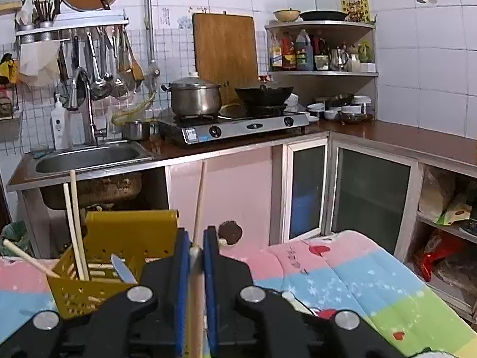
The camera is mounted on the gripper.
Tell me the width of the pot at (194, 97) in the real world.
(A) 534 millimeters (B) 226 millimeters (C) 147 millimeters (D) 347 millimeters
(B) 226 millimeters
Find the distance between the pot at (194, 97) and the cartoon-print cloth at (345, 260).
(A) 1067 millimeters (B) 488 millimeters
(A) 1067 millimeters
